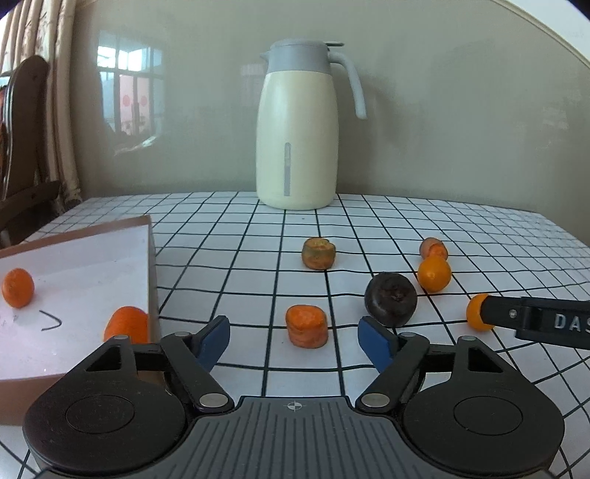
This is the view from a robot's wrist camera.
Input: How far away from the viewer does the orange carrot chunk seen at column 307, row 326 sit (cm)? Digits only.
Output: 17.1
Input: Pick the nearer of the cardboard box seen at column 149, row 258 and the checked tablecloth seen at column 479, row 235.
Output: cardboard box
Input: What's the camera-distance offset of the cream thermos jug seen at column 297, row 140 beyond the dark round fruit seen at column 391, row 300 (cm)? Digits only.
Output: 17.5
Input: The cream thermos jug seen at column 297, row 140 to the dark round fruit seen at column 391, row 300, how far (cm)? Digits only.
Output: 27.1
